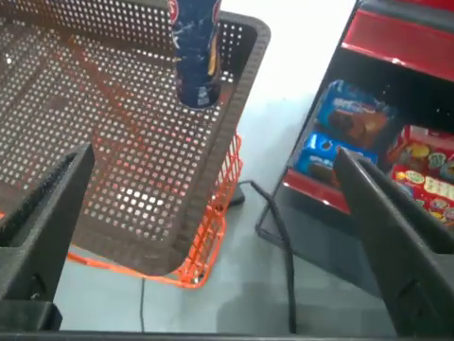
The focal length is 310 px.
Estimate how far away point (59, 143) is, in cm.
44.1
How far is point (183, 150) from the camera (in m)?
0.423
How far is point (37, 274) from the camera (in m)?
0.082
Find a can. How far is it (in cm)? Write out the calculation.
Location: (197, 51)
Edges: (176, 54), (218, 54)
Size in the image = 218 − 176 = 42 px
Actual size ≈ 4.8 cm
Depth = focal length × actual size / size in the image = 310 × 4.8 / 42 = 35.4 cm
